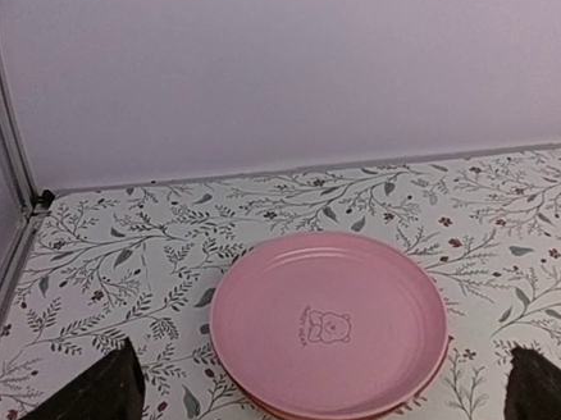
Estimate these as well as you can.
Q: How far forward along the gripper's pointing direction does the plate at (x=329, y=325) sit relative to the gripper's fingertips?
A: 7.9 in
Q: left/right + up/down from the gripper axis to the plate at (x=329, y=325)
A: 0.2 in right; 7.8 in down
